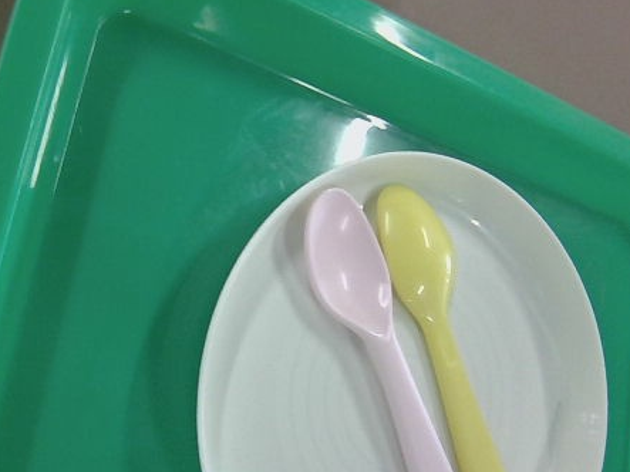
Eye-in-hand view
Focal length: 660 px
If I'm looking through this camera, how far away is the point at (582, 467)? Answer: 278 millimeters
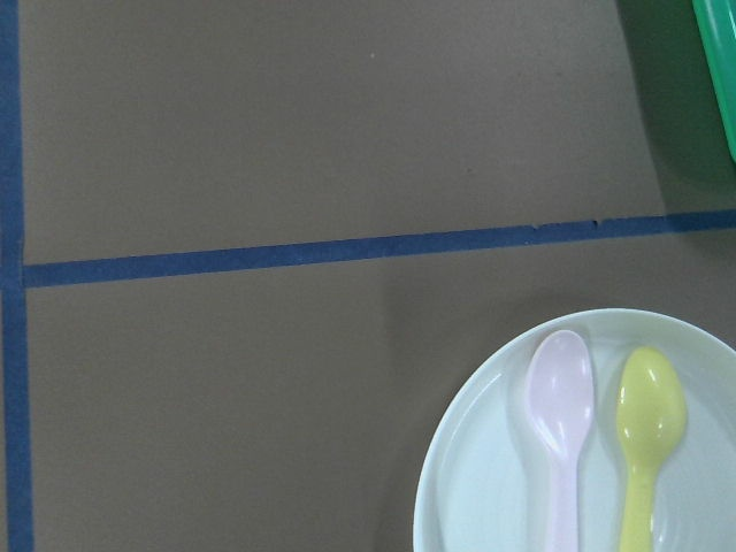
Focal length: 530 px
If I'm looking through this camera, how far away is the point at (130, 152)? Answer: 239 millimeters
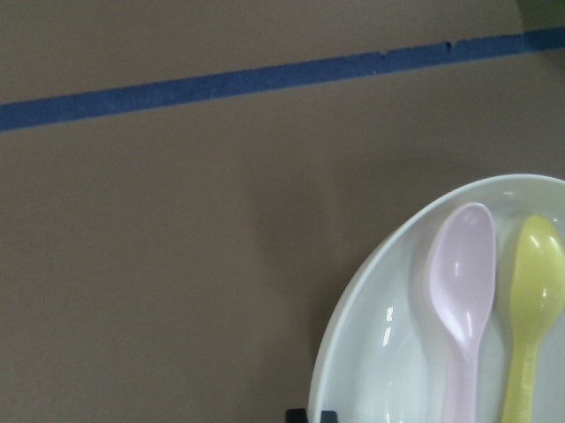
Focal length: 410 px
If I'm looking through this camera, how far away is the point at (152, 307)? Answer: 165 millimeters
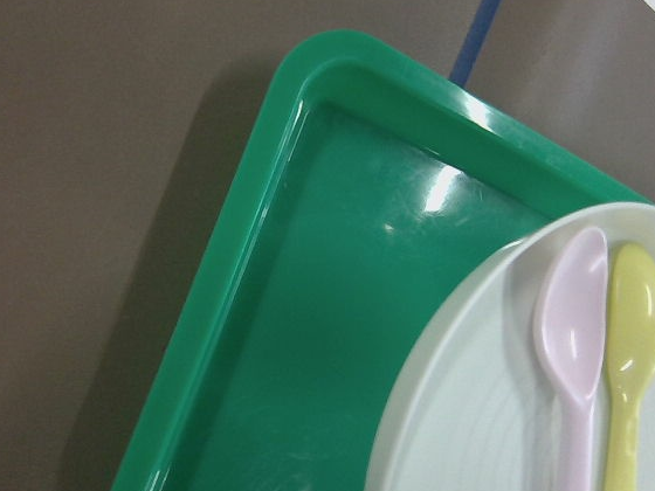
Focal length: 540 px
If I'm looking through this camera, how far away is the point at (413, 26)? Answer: 270 millimeters
